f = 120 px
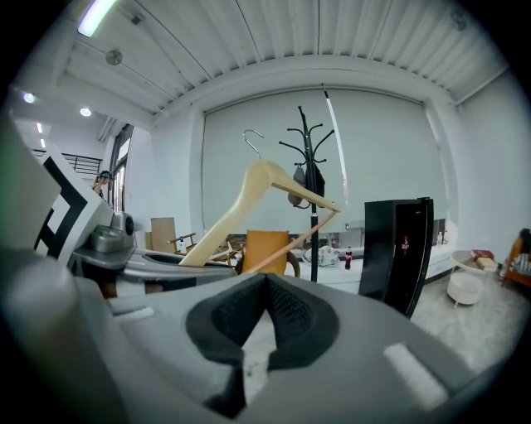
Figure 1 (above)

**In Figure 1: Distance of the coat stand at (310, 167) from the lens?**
Approximately 81.3 centimetres.

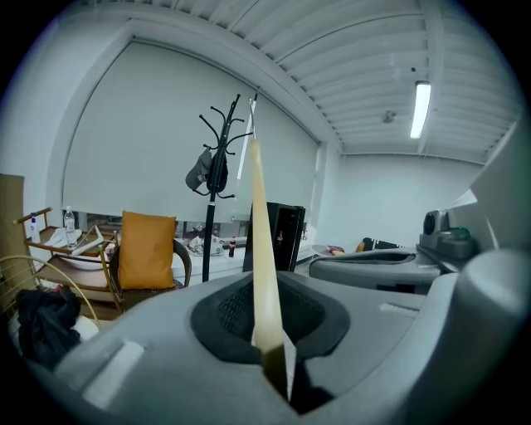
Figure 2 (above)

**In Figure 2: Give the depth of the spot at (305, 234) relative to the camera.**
Approximately 247.0 centimetres.

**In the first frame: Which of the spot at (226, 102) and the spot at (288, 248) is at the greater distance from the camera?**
The spot at (226, 102).

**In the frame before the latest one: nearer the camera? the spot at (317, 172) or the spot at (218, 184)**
The spot at (317, 172).

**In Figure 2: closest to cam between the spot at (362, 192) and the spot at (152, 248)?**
The spot at (152, 248).

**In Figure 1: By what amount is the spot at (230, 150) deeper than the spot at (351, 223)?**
Approximately 33.8 centimetres.

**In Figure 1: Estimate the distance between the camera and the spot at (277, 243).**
Approximately 108.2 centimetres.

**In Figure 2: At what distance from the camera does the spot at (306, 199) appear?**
Approximately 238.7 centimetres.

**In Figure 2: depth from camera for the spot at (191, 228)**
Approximately 138.7 centimetres.

